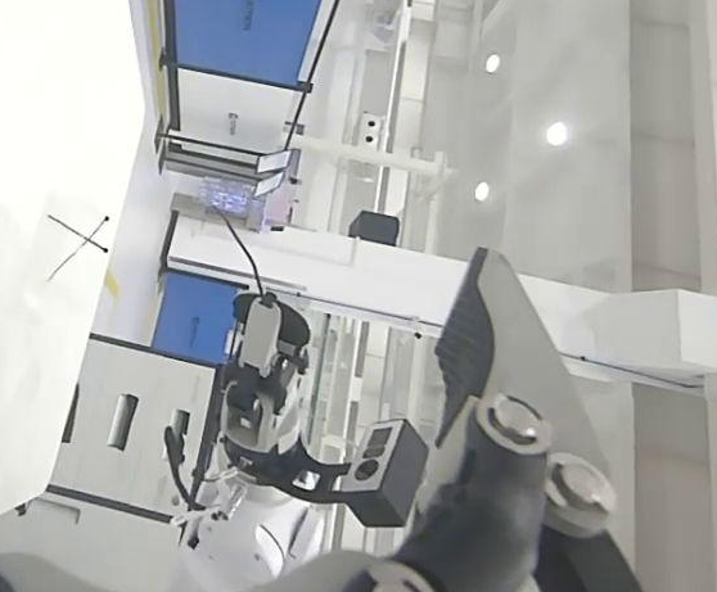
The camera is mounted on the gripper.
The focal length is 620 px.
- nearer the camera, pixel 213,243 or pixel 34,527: pixel 34,527
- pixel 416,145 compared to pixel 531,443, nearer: pixel 531,443
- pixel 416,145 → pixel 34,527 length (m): 5.22
